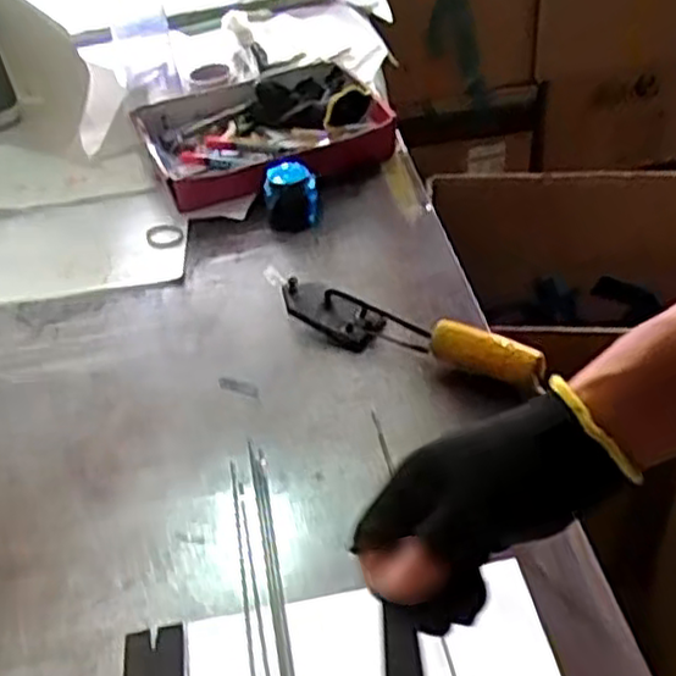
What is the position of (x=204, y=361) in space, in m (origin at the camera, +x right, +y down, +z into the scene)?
(-0.129, 0.023, 0.804)

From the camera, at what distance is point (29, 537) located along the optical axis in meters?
0.675

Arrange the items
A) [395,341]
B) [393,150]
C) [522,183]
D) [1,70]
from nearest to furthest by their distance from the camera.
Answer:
[395,341], [393,150], [1,70], [522,183]

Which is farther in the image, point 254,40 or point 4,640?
point 254,40

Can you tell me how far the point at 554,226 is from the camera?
4.624 ft

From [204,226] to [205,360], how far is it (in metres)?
0.271

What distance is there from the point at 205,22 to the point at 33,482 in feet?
3.557

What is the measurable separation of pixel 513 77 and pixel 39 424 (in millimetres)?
1702

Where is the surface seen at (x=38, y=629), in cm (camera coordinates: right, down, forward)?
(-22.2, 21.5, 61.2)

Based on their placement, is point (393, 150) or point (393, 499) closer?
point (393, 499)

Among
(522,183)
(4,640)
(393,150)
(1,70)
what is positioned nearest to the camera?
(4,640)

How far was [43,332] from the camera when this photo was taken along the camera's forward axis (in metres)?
0.884

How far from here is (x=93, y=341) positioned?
852mm

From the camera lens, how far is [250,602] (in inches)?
24.29

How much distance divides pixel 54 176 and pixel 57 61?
0.625ft

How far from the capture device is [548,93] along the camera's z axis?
2053 millimetres

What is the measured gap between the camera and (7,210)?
1069mm

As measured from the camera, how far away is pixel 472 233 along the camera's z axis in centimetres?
139.6

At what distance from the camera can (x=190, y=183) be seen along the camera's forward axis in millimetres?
1017

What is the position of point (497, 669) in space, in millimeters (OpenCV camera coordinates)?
(94, 195, 494)

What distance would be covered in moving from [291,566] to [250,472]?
107 millimetres

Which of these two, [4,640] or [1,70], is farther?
[1,70]

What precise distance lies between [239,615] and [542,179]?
40.07 inches
